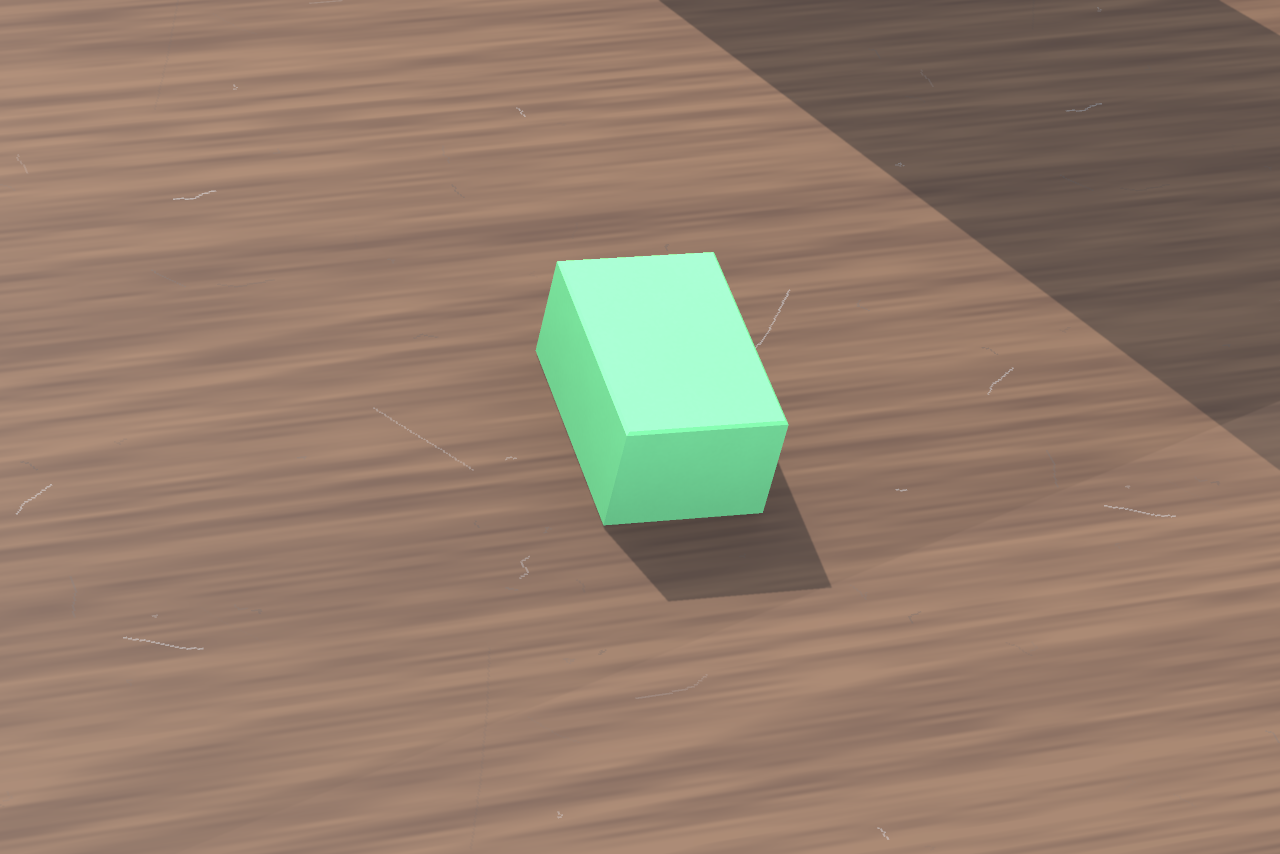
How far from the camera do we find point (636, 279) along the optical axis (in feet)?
2.804

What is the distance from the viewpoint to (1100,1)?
980 millimetres

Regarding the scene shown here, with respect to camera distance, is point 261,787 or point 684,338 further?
point 684,338

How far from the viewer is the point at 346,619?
81.3 centimetres

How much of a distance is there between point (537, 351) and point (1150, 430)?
0.383 ft

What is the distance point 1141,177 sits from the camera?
3.088 feet

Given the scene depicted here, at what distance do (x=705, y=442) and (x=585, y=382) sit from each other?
2.7 cm

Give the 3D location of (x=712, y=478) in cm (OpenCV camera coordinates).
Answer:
(1.3, 0.9, 84.0)

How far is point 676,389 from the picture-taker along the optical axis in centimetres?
83.6

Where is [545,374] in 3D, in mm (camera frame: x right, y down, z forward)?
(-17, -10, 865)

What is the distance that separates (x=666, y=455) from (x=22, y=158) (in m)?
0.141

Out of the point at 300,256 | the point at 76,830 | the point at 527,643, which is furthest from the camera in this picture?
the point at 300,256

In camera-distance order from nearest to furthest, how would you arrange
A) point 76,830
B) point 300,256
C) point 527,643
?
point 76,830
point 527,643
point 300,256

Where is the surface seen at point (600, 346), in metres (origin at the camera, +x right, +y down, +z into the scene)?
(-0.007, -0.014, 0.840)

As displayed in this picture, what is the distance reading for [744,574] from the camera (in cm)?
83.9

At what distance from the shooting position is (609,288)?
852mm

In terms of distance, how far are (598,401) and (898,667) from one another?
0.071 meters

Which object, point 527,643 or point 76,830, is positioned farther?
point 527,643

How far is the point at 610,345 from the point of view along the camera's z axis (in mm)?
841

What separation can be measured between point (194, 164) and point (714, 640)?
0.474 ft

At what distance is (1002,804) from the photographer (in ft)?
2.660

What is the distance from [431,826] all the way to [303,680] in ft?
0.121

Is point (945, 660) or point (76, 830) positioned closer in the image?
point (76, 830)
